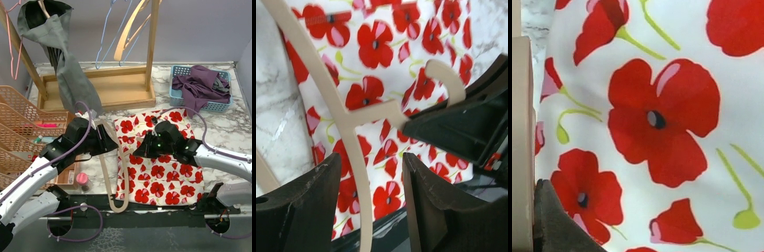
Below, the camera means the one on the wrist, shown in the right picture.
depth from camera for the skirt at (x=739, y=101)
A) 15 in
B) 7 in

B

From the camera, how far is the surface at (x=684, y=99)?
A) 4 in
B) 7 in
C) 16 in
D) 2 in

B

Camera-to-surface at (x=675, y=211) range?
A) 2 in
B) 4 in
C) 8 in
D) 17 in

C

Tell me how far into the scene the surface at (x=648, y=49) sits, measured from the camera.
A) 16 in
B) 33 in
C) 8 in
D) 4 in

C

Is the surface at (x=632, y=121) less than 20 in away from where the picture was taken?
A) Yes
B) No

A

